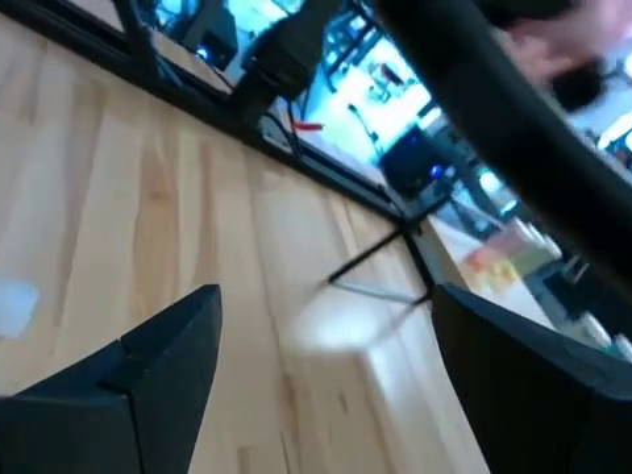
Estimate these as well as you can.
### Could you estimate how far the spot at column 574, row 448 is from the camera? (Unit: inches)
2.6 in.

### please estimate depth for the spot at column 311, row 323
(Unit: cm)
45.3 cm.

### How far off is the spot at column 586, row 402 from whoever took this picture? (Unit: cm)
6.2 cm.

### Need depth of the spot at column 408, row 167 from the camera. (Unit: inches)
141.1 in.

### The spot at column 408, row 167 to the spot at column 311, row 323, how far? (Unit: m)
3.293 m.

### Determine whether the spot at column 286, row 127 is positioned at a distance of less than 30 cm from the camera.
No.

